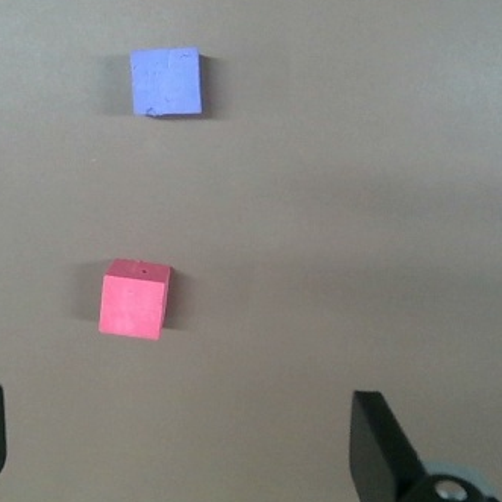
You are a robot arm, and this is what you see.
- I'd like to know the width of the pinkish-red cube seen at (x=135, y=299).
(A) 26.1 cm (B) 13.2 cm (C) 3.4 cm (D) 6.6 cm
- D
- What distance is there between the purple-blue cube seen at (x=166, y=82) and the pinkish-red cube seen at (x=135, y=299)?
(A) 14.6 cm (B) 20.9 cm
- B
- Could you estimate how far the purple-blue cube seen at (x=166, y=82) is from the camera?
(A) 6.5 cm (B) 26.6 cm (C) 13.2 cm (D) 53.7 cm
- D
